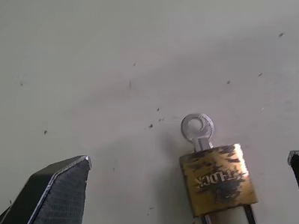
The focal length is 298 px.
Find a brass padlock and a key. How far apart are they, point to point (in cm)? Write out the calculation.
Brass padlock: at (216, 178), depth ≈ 10.8 cm
Key: at (195, 127), depth ≈ 12.7 cm
Offset across the image ≈ 2.0 cm
Depth offset = 12.7 - 10.8 = 1.9 cm
Total distance = √(offset across the image² + depth offset²) = √(2.0² + 1.9²) = 2.8 cm
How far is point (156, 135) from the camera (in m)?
0.129
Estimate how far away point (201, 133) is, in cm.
12.5
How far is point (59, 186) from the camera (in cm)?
7.6
